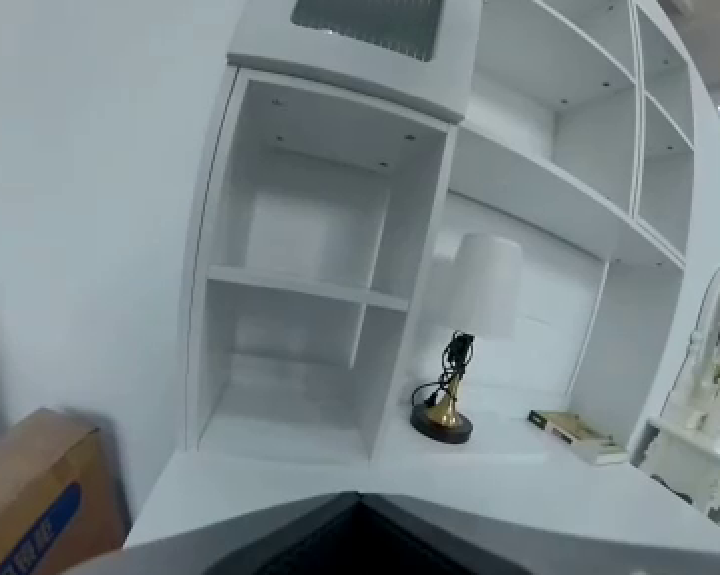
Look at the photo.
pixel (599, 168) distance to camera (centimetres): 53.9
real distance pixel (420, 337) to pixel (116, 146) (centimetres): 75.9
proximity winner pixel (172, 231) vs pixel (420, 337): pixel (172, 231)
